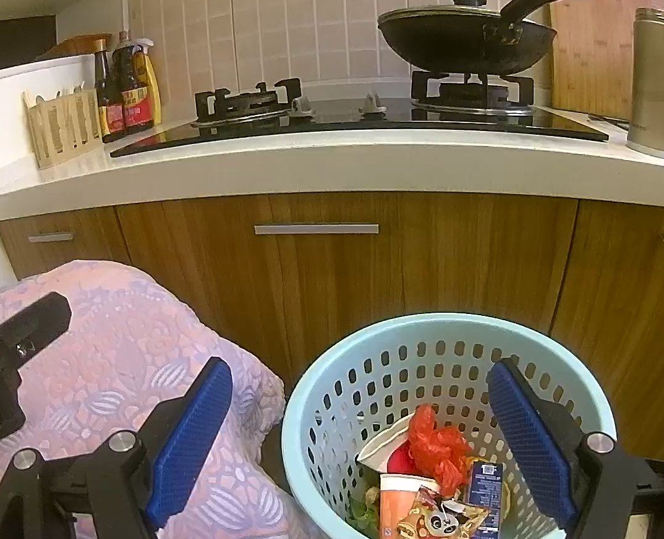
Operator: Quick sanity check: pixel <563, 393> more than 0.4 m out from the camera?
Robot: no
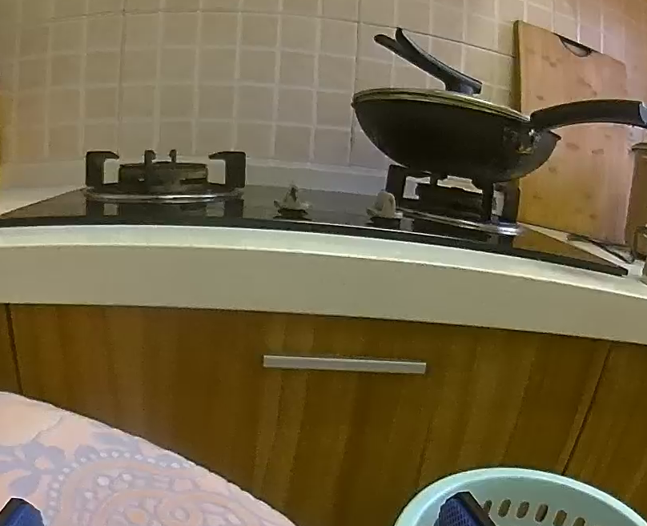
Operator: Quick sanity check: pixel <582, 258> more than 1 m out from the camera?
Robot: no
